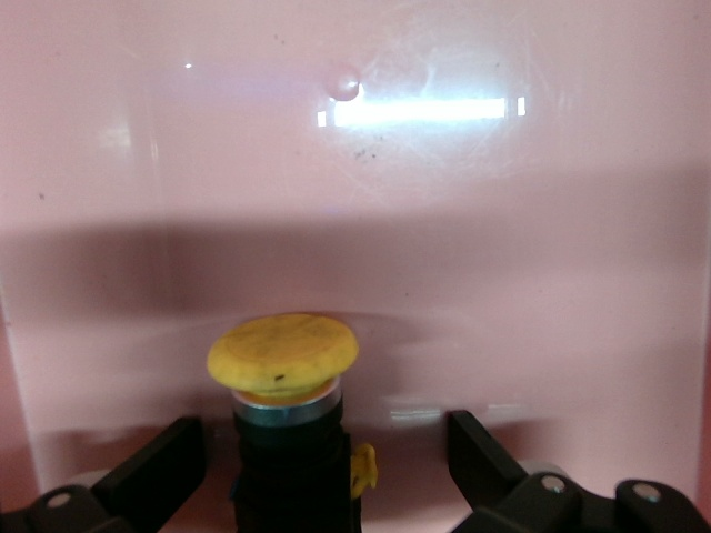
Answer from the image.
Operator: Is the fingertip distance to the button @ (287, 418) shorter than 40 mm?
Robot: Nope
